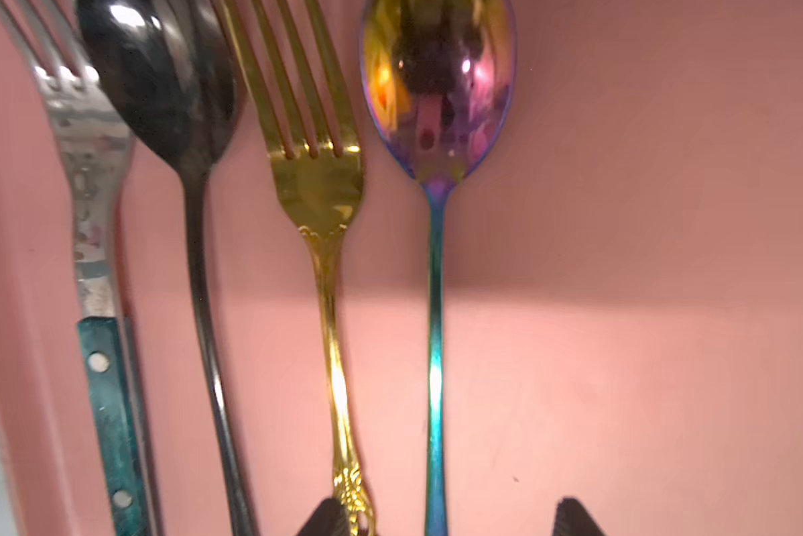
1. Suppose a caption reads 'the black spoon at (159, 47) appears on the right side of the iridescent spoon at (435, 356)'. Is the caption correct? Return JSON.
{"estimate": "no"}
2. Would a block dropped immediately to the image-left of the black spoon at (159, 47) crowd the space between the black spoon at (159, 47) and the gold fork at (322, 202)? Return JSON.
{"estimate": "no"}
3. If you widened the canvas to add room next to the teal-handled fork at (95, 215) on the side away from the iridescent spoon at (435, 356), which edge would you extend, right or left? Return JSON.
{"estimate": "left"}
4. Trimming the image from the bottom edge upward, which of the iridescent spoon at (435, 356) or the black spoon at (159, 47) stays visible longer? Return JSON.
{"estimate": "the black spoon"}
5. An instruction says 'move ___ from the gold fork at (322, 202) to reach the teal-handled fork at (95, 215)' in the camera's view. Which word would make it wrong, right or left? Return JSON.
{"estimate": "right"}
